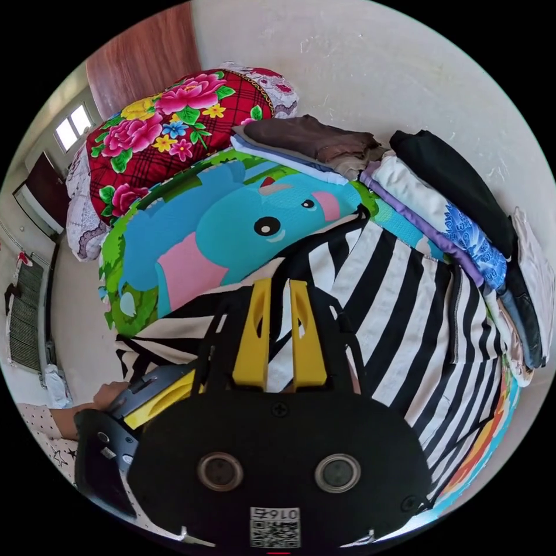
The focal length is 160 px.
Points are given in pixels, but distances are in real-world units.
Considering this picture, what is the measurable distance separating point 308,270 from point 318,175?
272 mm

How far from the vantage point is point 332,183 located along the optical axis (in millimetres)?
360

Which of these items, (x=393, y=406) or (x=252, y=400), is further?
(x=393, y=406)

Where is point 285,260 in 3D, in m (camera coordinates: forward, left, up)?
(0.253, -0.011, 0.028)

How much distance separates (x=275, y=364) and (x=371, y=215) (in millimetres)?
347

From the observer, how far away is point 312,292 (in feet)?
0.334

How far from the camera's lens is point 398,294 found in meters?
0.233

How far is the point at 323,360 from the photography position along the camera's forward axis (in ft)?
0.211

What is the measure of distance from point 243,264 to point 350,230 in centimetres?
19.9

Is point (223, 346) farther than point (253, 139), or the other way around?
point (253, 139)

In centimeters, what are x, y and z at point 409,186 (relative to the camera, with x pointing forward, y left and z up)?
(24.3, -27.0, 19.1)

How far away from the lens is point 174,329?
0.220m

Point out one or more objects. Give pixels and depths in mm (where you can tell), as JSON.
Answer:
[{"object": "brown wooden panel", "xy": [143, 55]}, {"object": "cartoon elephant-print mat", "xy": [230, 231], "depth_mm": 310}, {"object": "red floral quilt", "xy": [172, 120]}, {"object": "white wall", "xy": [377, 55]}]

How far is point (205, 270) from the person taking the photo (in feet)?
0.909

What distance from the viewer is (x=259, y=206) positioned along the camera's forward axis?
0.334 meters

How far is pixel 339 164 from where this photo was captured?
0.311 m

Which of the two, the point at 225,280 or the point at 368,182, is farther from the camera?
the point at 368,182

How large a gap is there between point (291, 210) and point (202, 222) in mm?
194
